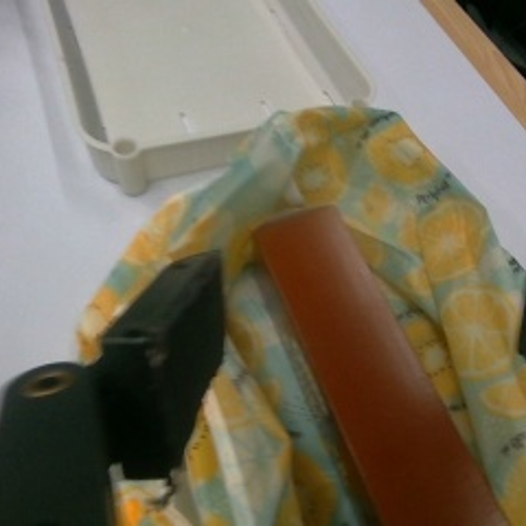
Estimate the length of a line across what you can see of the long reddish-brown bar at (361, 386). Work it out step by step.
Real size ≈ 4.6 cm
Opposite edges: (329, 402), (416, 360)
Apparent size = √((416 - 329)² + (402 - 360)²) = 97 px
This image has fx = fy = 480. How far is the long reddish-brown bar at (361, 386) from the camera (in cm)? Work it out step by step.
Distance = focal length × real size / apparent size = 480 × 4.6 / 97 = 22.8 cm
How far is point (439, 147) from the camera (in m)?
0.40
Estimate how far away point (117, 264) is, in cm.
28.1
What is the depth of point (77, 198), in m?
0.30
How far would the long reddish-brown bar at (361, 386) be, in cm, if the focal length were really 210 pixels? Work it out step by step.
Distance = focal length × real size / apparent size = 210 × 4.6 / 97 = 10.0 cm
